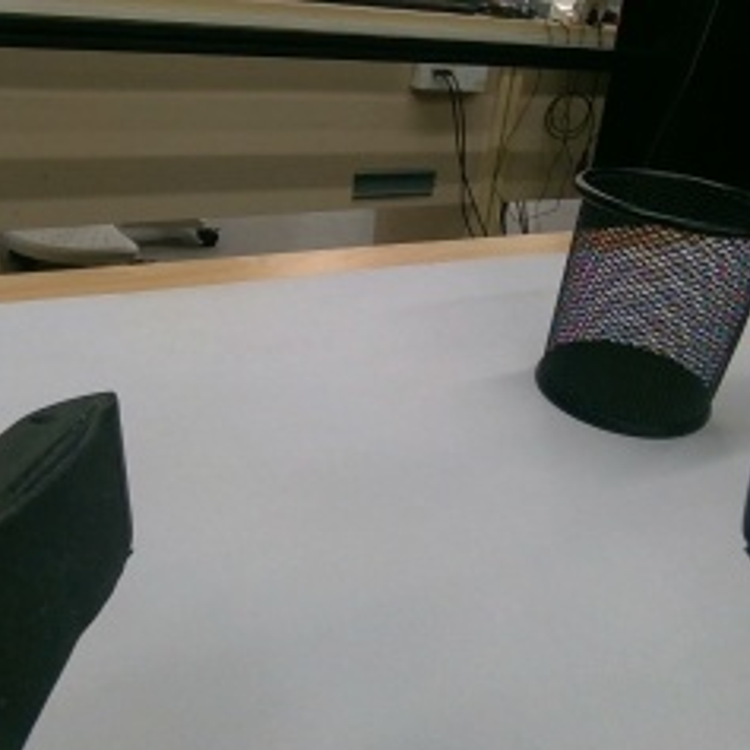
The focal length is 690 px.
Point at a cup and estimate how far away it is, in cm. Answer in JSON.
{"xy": [659, 302], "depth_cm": 27.5}
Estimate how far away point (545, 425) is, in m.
0.306
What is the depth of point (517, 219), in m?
1.750
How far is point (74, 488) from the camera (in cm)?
7.8
